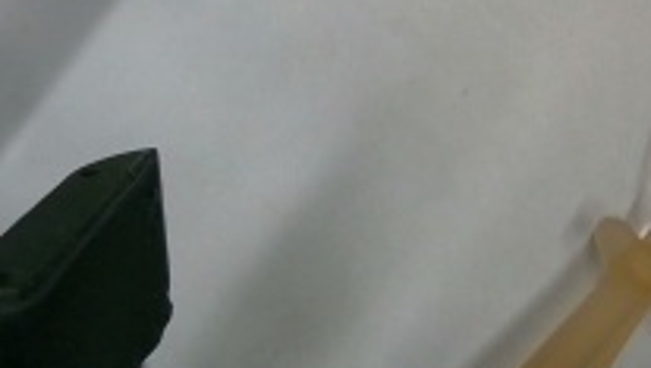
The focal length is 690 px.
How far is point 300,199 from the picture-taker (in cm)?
15.8

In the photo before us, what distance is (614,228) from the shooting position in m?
0.152

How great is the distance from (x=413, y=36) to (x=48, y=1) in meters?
0.086

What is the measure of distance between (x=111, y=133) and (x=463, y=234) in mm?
84

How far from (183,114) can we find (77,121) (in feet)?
0.079

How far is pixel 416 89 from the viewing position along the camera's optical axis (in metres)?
0.160

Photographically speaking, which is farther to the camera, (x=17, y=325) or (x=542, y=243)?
(x=542, y=243)

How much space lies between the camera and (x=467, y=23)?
0.162 meters

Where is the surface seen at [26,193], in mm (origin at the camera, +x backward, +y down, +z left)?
(-157, 2, 67)

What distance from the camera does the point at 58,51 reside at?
0.524ft

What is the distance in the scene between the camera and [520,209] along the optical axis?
0.158 metres

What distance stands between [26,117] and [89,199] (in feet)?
0.281

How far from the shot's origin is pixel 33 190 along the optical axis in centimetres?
15.7

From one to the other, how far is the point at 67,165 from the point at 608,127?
12.6 centimetres

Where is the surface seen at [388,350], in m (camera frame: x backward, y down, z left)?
(-0.155, 0.037, -0.014)

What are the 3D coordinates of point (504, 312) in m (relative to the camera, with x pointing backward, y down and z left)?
(-0.156, 0.029, -0.041)

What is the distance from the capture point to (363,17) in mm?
161

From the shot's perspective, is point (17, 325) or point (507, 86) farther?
point (507, 86)

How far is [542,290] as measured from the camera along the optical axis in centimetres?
15.6

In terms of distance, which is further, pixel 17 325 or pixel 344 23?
pixel 344 23

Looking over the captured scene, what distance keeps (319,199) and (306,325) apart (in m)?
0.028
